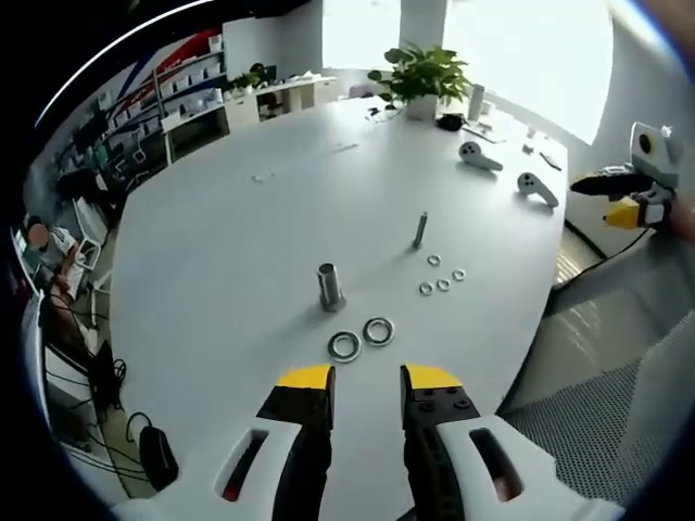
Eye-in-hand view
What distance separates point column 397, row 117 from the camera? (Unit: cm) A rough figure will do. 81
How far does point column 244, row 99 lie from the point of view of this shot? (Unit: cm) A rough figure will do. 192
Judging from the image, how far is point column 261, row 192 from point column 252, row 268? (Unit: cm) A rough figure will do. 21
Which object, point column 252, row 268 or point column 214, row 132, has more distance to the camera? point column 214, row 132
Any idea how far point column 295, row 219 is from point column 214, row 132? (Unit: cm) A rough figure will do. 471
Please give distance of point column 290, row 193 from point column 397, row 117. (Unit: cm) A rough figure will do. 67
